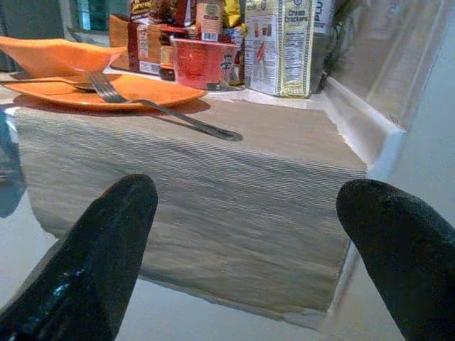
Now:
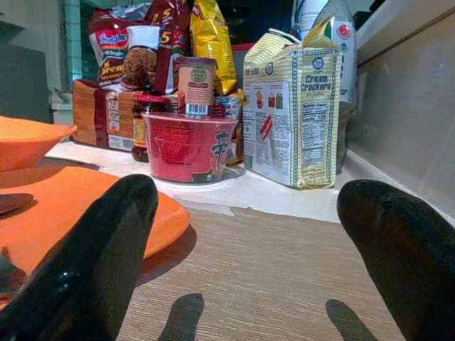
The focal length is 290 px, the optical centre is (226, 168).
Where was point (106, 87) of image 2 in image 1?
[137, 20]
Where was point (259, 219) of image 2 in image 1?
[248, 104]
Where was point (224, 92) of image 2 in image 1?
[230, 25]
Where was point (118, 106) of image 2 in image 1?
[147, 36]
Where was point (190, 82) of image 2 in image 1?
[205, 15]
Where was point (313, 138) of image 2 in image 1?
[294, 60]
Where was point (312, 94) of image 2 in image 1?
[293, 24]
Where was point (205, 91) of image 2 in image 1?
[216, 23]
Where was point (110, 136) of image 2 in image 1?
[140, 62]
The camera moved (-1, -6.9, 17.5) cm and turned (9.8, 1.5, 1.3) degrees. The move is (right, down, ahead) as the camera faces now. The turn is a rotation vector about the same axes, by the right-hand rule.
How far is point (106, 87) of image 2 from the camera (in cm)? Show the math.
Same point in image 1: (137, 20)
Lens distortion: small
Without the rotation = (137, 20) rotated by (-9.8, -1.5, -1.3) degrees = (132, 79)
Shift in x = 132 − 106 = 26 px
Pixels from centre = 132 − 226 = -94 px
Depth = (focal length × move right − pixels from centre × move ahead) ÷ shift = (290 × (-1) − (-94) × 17.5) ÷ 26 = (-290 − (-1645)) ÷ 26 = 1355 ÷ 26 = 52.1 cm
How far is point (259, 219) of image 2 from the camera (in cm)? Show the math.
Same point in image 1: (248, 104)
Lens distortion: small
Without the rotation = (248, 104) rotated by (-9.8, -1.5, -1.3) degrees = (239, 154)
Shift in y = 154 − 219 = -65 px
Pixels from centre = 154 − 168 = -14 px
Depth = (focal length × move down − pixels from centre × move ahead) ÷ shift = (290 × (-6.9) − (-14) × 17.5) ÷ (-65) = (-2001 − (-245)) ÷ (-65) = -1756 ÷ (-65) = 27.0 cm
